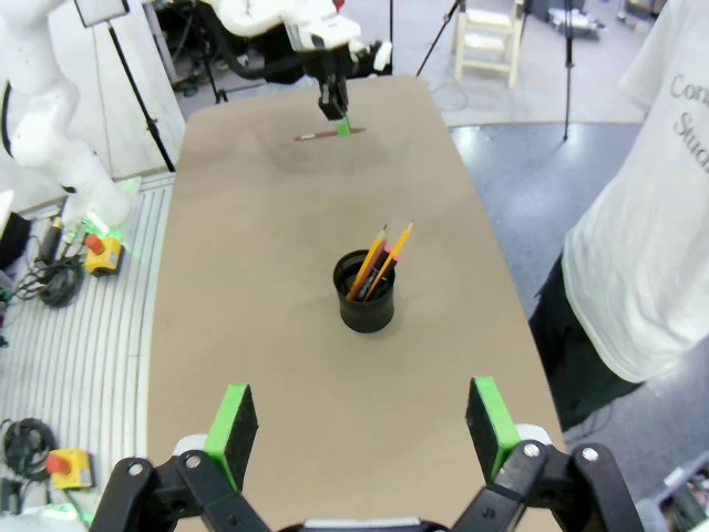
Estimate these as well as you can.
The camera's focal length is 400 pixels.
Question: I'm wondering how far the spot at pixel [280, 382] is from the spot at pixel [281, 77]. Use metres. Round it.
Answer: 1.9 m

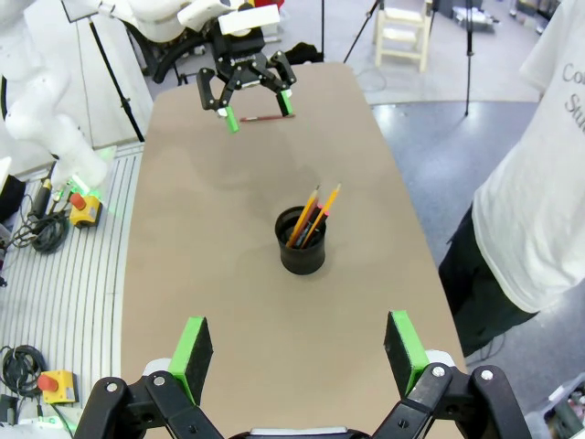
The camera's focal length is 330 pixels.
Question: I'm wondering how far the spot at pixel [286, 211] is from the spot at pixel [81, 222]. Use metres. Round it.
Answer: 0.7 m

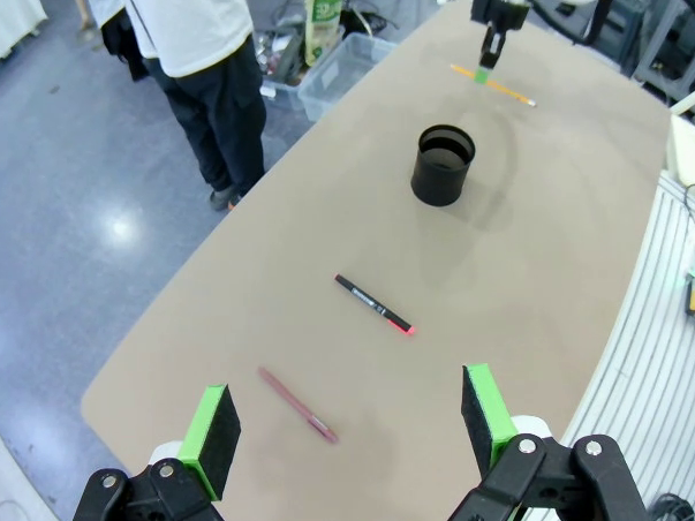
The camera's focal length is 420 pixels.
Question: I'm wondering how far the spot at pixel [45, 65] is from the spot at pixel [662, 307]. Use metres. Round it.
Answer: 3.8 m

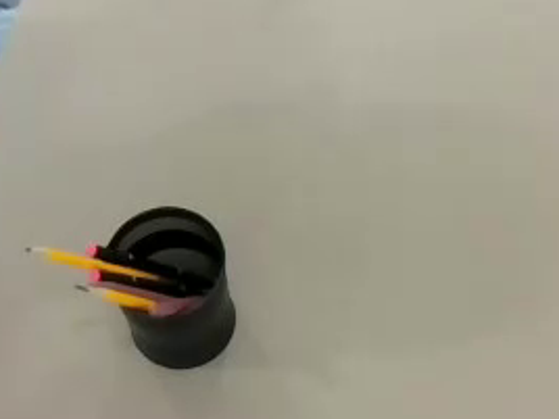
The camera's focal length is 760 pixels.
Question: I'm wondering how far the spot at pixel [297, 257] is from the spot at pixel [9, 196]. Use metres. Round it.
Answer: 0.3 m

